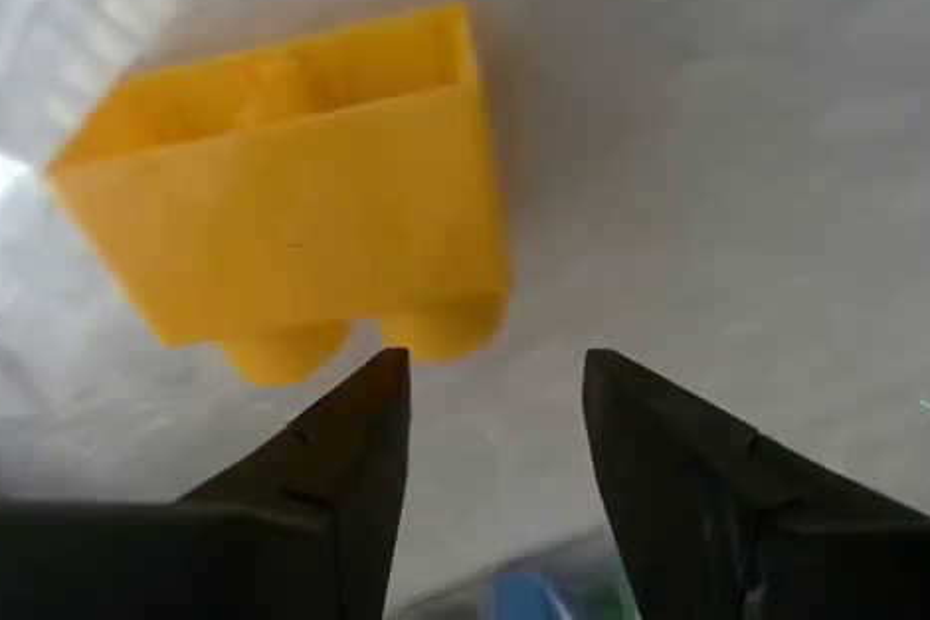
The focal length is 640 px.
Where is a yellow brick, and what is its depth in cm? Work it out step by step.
Position in the image: (291, 205)
Edges: (99, 252), (497, 172)
Span in pixels = sqrt((497 - 99)^2 + (252 - 172)^2) = 406 px
Physical span ≈ 6.1 cm
Distance = focal length * physical span / span in pixels = 640 * 6.1 / 406 = 9.6 cm
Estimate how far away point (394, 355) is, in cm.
10.3
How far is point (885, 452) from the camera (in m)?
0.196
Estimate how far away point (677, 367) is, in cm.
17.0
